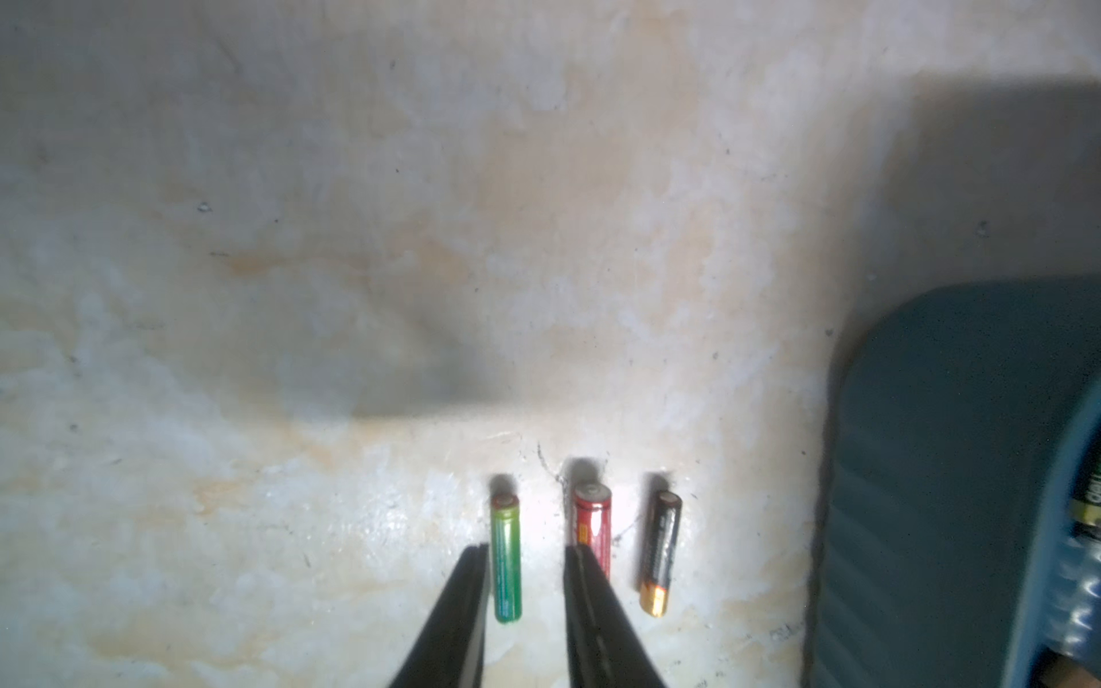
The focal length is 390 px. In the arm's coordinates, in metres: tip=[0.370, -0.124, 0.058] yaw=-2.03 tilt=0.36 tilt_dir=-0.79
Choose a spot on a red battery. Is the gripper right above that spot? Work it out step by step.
Red battery: pixel (593, 515)
Spot straight below the gripper: (522, 480)
Gap right in the picture ≈ 0.022 m
Gap up in the picture ≈ -0.007 m
Picture right, in the arm's axes = (cos(yaw), sin(yaw)) = (cos(-2.03), sin(-2.03)) = (-0.443, -0.896)
Picture up, in the arm's axes = (-sin(yaw), cos(yaw)) = (0.896, -0.443)
Move = gap right × picture right + gap up × picture up = 0.022 × (-0.443, -0.896) + (-0.007) × (0.896, -0.443) = (-0.016, -0.017) m
New position = tip + move = (0.370, -0.124) + (-0.016, -0.017) = (0.354, -0.141) m
Length of the move = √((-0.016)² + (-0.017)²) = 0.023 m
Lined up (within 0.02 m)? 0.023 ≥ 0.02, so no
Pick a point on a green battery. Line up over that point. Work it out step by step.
Green battery: pixel (507, 561)
Spot straight below the gripper: (522, 480)
Gap right in the picture ≈ -0.006 m
Gap up in the picture ≈ -0.023 m
Picture right, in the arm's axes = (cos(yaw), sin(yaw)) = (cos(-2.03), sin(-2.03)) = (-0.443, -0.896)
Picture up, in the arm's axes = (-sin(yaw), cos(yaw)) = (0.896, -0.443)
Move = gap right × picture right + gap up × picture up = -0.006 × (-0.443, -0.896) + (-0.023) × (0.896, -0.443) = (-0.018, 0.016) m
New position = tip + move = (0.370, -0.124) + (-0.018, 0.016) = (0.352, -0.108) m
Length of the move = √((-0.018)² + 0.016²) = 0.024 m
Lined up before the move (within 0.02 m)? 0.024 ≥ 0.02, so no
